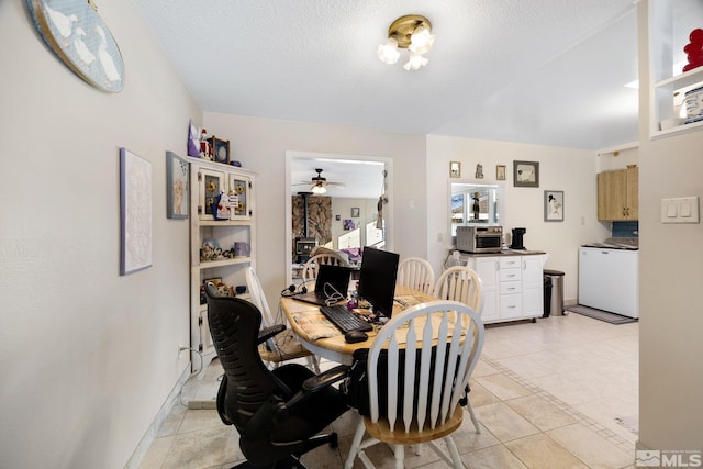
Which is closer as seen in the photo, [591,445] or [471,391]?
[591,445]

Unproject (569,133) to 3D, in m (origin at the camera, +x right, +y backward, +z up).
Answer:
(2.86, -3.76, 1.32)

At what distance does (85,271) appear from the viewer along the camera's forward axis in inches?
42.3

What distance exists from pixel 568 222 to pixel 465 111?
9.60 ft

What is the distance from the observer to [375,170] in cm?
587

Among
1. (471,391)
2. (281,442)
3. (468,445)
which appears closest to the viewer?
(281,442)

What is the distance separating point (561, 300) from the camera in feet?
13.1

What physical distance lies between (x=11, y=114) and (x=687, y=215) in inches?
96.7

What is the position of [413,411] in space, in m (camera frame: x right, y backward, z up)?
(0.26, -1.20, -0.74)

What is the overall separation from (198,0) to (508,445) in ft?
9.51

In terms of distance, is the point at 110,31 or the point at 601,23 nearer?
the point at 110,31

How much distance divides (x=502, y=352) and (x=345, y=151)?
108 inches

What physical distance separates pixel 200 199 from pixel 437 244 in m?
2.90

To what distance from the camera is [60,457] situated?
947 mm

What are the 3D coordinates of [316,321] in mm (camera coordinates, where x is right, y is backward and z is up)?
(-189, -1563, -473)

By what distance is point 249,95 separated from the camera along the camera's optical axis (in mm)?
2547

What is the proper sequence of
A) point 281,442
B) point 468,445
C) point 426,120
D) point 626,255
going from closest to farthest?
point 281,442 < point 468,445 < point 426,120 < point 626,255

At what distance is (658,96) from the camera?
4.54 feet

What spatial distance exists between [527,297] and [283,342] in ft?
10.8

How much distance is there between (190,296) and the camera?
2459mm

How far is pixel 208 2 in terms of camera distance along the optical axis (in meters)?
1.47

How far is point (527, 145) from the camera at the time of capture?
427cm
